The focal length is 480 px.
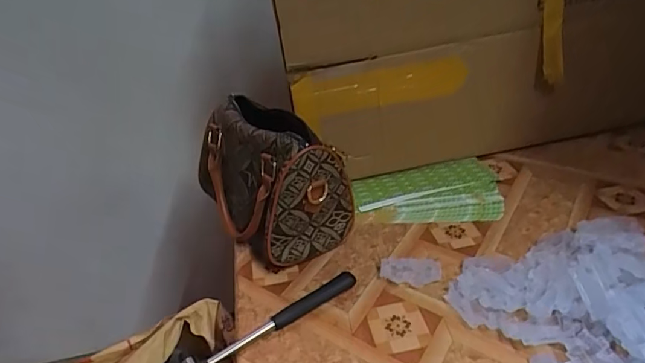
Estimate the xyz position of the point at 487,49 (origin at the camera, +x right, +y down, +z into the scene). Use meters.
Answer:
(0.249, -0.198, 0.721)

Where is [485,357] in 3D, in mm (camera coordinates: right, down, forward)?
(158, 170, 464)

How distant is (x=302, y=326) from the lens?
20.60 inches

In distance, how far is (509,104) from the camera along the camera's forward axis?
789mm

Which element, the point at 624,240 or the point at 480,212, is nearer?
the point at 624,240

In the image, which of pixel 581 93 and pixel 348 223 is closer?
pixel 348 223

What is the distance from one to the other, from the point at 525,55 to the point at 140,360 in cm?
71.0

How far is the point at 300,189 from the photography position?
56.0 cm

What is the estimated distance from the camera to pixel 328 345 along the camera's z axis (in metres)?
0.49

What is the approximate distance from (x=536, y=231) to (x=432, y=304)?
0.20m

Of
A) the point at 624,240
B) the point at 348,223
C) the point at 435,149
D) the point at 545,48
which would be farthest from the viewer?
the point at 435,149

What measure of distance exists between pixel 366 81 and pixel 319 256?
0.913ft

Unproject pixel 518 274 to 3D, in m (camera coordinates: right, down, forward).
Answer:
(0.213, 0.101, 0.522)

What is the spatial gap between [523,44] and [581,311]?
0.43 metres

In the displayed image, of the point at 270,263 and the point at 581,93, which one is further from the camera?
the point at 581,93

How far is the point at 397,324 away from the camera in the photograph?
1.679 ft

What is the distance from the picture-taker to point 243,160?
25.30 inches

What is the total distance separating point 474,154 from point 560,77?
0.18 meters

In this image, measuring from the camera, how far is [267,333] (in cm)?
51.6

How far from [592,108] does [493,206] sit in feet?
0.98

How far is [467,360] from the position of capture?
464mm

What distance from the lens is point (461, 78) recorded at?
0.75 meters

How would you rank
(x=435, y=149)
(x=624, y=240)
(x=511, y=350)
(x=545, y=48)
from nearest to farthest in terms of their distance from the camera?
(x=511, y=350) < (x=624, y=240) < (x=545, y=48) < (x=435, y=149)
